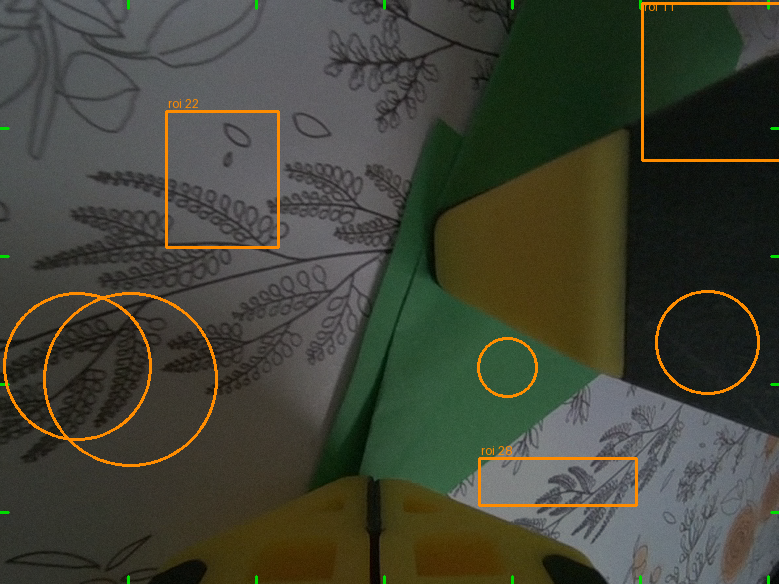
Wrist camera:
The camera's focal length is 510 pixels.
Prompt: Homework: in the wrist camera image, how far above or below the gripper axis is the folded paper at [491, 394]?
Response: 0.3 centimeters up

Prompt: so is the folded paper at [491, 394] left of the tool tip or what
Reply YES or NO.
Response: NO

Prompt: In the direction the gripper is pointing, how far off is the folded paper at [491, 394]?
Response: 3.0 centimeters

